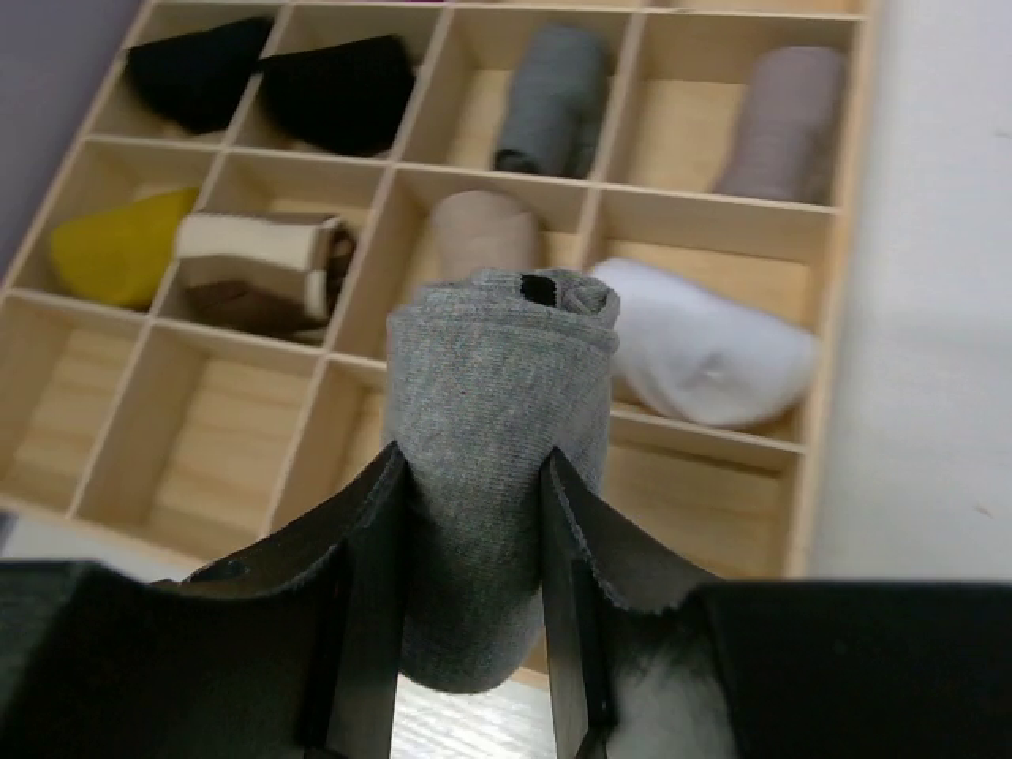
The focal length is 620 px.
The grey roll @ (778,158) is roughly 4.4 cm across.
